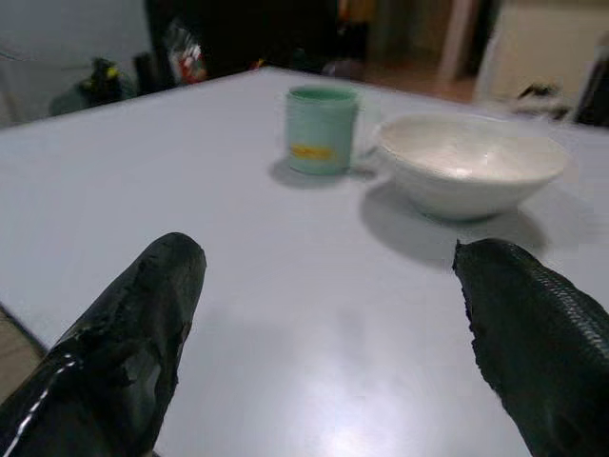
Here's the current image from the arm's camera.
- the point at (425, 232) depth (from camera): 34.0 centimeters
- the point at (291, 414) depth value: 20.2 centimeters
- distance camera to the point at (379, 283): 28.5 centimeters
